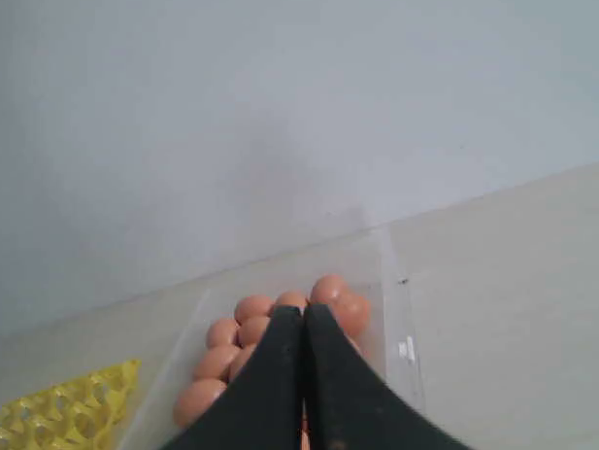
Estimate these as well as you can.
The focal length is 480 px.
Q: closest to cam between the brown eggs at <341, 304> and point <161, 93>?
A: The brown eggs at <341, 304> is nearer the lens.
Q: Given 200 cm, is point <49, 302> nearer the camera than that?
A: yes
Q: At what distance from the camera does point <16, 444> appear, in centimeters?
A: 50.4 cm, roughly.
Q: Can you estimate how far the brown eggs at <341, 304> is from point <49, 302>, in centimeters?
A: Roughly 64.0 cm in a straight line.
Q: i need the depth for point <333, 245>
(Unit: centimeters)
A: Looks like 71.2 cm.
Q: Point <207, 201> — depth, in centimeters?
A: Around 73.2 cm.
